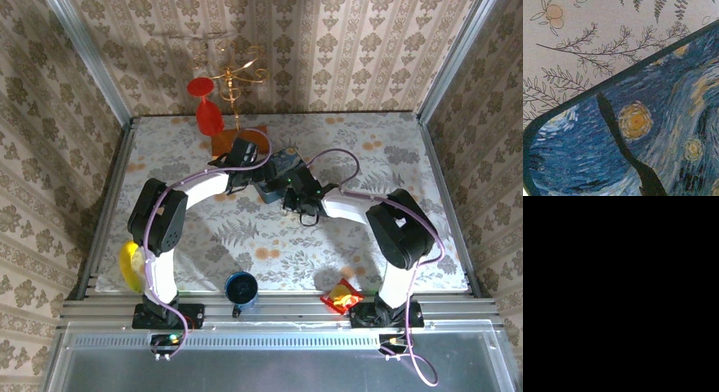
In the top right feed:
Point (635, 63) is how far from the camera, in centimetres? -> About 16.6 centimetres.
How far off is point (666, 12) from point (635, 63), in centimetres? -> About 5.6 centimetres.
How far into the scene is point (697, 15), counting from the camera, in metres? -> About 0.201 metres.
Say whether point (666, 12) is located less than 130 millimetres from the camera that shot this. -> No.
